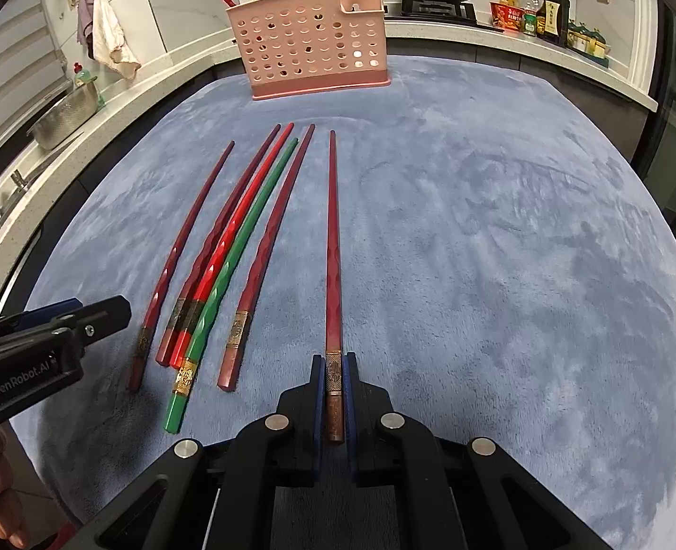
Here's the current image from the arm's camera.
Of the separate brown-red chopstick seen at column 271, row 239 and the blue-covered worktop seen at column 499, row 258, which one is farther from the camera?
(1) the separate brown-red chopstick
(2) the blue-covered worktop
1
Of the dark red chopstick seen at column 333, row 258 and the point at column 351, row 512, which one is farther from the camera?
(1) the point at column 351, row 512
(2) the dark red chopstick seen at column 333, row 258
2
Of the point at column 497, row 293 and the point at column 377, row 397, which one is farther from the camera?
(1) the point at column 377, row 397
(2) the point at column 497, row 293
2
Of the point at column 357, row 544 and the point at column 166, row 393, which one is farther from the camera?
(1) the point at column 357, row 544
(2) the point at column 166, row 393
2
